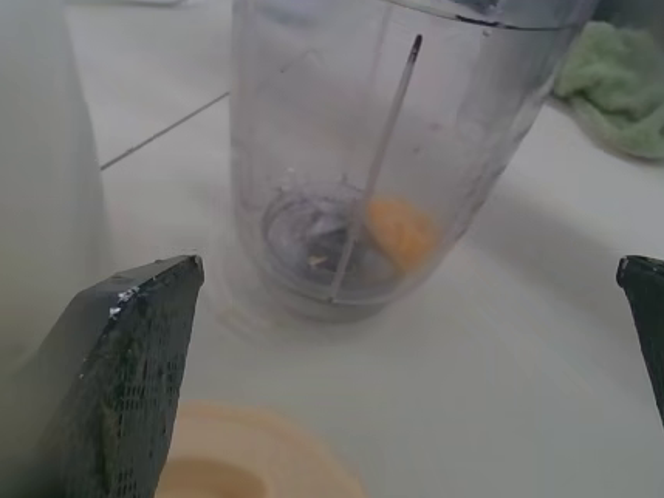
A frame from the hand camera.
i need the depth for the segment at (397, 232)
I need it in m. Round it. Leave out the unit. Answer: 0.24
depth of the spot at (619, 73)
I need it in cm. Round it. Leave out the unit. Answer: 49
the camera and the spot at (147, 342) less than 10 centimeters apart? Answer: Yes
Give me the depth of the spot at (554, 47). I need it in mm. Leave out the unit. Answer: 180
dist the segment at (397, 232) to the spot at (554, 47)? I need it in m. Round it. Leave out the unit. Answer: 0.09
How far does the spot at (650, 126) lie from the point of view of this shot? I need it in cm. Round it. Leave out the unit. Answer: 46
